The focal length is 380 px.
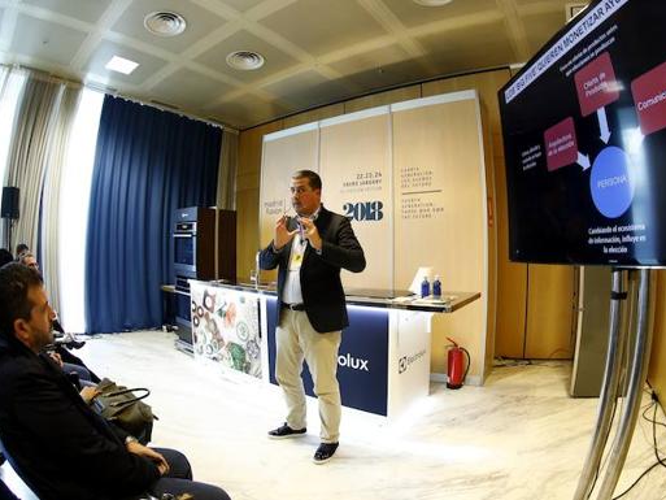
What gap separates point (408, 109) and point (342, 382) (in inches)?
109

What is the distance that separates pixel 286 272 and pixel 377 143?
2.34 m

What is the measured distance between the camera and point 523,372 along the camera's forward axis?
3688mm

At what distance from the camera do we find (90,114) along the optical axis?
5.36 meters

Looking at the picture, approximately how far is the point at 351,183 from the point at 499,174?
1.68 meters

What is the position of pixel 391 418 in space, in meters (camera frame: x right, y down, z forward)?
(0.40, 1.14, 2.52)

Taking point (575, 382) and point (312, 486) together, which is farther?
point (575, 382)

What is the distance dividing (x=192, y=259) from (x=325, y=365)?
3.39 meters

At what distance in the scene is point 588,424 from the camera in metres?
2.47

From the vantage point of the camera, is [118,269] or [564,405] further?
[118,269]

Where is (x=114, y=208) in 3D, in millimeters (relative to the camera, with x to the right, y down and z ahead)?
(-3049, -587, 5569)

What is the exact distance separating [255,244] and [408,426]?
4.40 metres

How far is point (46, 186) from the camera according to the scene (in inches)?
197

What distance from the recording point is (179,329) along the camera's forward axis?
4954 mm

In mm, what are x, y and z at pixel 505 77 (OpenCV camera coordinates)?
(1890, -1886, 3992)

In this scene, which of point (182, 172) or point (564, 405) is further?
point (182, 172)

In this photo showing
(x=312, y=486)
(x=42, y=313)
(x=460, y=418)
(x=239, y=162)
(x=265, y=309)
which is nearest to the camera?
(x=42, y=313)

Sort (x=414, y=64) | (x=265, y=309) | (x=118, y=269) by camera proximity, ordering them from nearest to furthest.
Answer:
(x=265, y=309)
(x=414, y=64)
(x=118, y=269)

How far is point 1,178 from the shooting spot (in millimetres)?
4779

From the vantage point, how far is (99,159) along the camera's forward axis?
5409 millimetres

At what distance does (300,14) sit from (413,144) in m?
1.56

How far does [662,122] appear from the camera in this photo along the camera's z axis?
61 cm

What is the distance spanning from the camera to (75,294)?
17.6 feet
